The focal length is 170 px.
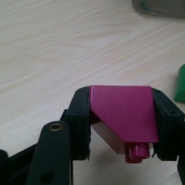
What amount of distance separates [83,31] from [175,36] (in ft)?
0.365

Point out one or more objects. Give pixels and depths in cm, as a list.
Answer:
- magenta brick [124,116]: 8.5 cm

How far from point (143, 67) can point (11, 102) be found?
0.433 ft

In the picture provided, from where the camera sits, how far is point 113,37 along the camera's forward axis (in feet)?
0.650

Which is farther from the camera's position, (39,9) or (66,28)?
(39,9)

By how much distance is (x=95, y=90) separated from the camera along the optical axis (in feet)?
0.314

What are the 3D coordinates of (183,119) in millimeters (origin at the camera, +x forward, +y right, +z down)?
(72, 41, 12)

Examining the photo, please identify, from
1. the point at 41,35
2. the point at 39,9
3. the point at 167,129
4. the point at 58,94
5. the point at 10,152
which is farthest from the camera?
the point at 39,9

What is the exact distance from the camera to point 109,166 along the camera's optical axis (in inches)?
4.82

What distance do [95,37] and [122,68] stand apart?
56mm

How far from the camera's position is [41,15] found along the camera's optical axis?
0.226 m

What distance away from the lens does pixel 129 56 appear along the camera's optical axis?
0.180 metres

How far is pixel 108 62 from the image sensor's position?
0.580 ft

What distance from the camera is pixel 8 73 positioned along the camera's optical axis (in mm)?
175

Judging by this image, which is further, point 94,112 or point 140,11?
point 140,11

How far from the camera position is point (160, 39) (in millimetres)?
193

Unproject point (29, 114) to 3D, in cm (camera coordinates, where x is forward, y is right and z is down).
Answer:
(14.9, -5.4, 1.9)

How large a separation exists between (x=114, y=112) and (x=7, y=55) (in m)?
0.155
